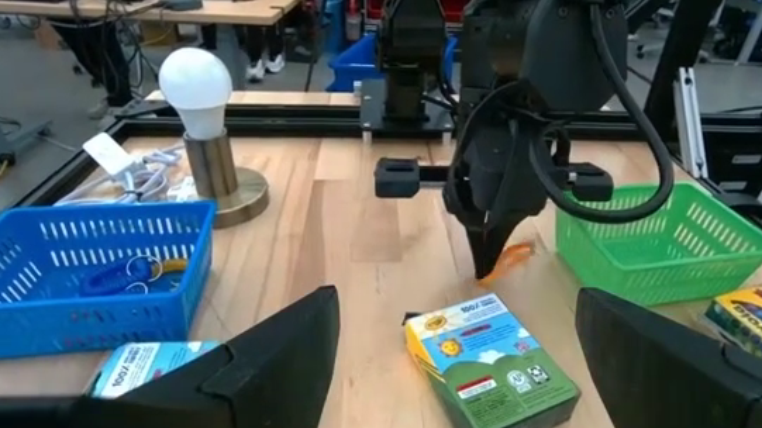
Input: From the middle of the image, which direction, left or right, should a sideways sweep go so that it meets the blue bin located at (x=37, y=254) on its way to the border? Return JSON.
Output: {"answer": "left"}
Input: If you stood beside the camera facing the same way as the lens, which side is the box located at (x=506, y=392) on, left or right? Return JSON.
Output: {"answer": "right"}
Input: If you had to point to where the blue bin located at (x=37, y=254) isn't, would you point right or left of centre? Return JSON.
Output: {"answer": "right"}
